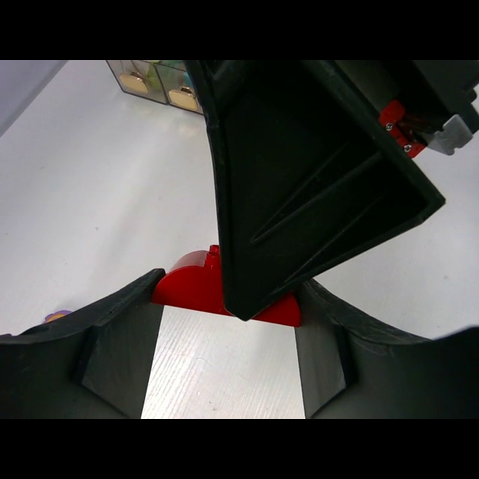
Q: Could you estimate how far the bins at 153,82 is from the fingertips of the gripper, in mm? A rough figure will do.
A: 346 millimetres in a straight line.
